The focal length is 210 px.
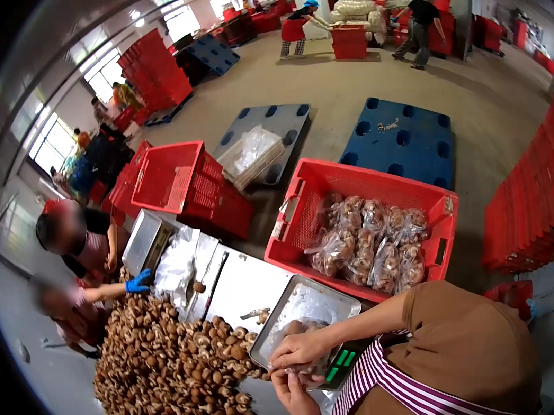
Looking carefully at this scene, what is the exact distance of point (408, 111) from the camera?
174.9 centimetres

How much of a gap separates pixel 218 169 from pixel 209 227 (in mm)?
386

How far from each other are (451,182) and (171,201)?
90.48 inches

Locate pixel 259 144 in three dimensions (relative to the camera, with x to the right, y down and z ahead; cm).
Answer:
(-18.1, -61.3, 200.3)

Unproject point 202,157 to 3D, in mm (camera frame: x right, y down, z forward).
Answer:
(-427, -276, 1127)

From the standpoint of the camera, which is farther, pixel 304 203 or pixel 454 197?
pixel 304 203

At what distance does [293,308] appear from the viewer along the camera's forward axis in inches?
23.68

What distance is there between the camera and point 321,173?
33.07 inches

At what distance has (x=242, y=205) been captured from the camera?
1.813 meters

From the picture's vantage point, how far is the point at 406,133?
5.529ft

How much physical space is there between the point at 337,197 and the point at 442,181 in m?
1.182

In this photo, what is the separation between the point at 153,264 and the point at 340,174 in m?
0.988

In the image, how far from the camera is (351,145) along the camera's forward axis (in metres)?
1.816

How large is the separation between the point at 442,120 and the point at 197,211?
2.388 metres

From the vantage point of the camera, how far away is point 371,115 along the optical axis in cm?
190.4

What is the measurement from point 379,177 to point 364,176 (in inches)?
2.53

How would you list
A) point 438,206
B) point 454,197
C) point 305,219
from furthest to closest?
point 305,219, point 438,206, point 454,197

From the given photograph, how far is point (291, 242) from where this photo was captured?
813 millimetres

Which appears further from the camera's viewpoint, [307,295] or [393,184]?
[393,184]

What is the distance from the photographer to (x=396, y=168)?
154.4 centimetres

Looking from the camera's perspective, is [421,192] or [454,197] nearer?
[454,197]

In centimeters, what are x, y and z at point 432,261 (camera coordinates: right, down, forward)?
(51.6, 18.7, 55.6)

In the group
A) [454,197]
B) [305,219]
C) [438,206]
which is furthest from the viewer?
[305,219]
